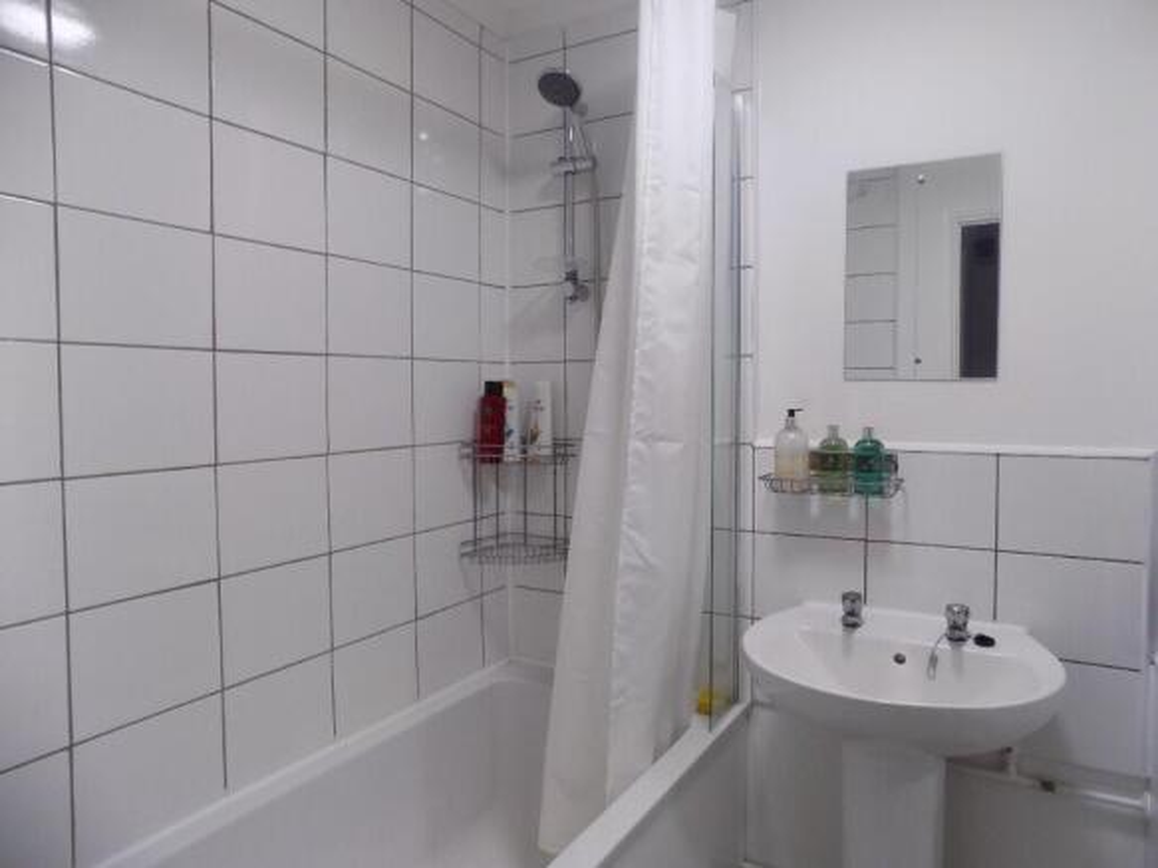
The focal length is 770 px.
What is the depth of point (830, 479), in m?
1.588
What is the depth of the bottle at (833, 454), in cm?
161.9
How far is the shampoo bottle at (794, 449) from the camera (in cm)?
166.3
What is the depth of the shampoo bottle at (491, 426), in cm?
197.5
